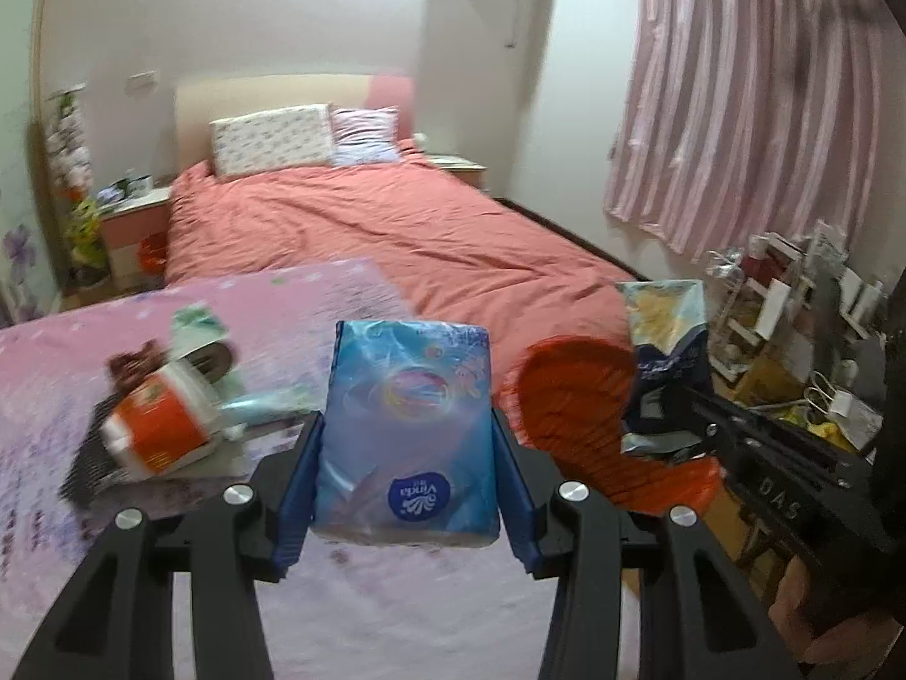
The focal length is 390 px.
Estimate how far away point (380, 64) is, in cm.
208.4
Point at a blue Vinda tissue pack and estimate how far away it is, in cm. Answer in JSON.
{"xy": [408, 434], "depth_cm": 10.0}
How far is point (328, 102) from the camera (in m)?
1.997
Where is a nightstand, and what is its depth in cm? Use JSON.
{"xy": [125, 225], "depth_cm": 156.4}
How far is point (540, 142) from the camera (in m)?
2.793
